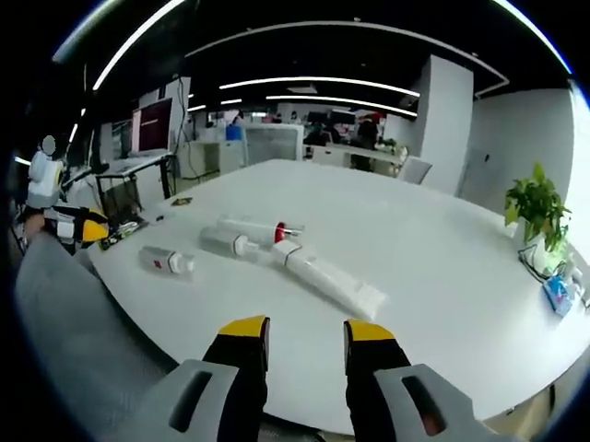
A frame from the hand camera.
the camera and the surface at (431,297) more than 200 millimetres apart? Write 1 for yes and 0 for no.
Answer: 1
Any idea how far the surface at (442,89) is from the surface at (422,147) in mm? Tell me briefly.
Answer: Roughly 1056 millimetres.
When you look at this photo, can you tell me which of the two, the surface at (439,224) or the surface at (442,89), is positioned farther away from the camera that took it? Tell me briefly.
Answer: It's the surface at (442,89).
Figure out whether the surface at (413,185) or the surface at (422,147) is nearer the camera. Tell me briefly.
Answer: That would be the surface at (413,185).
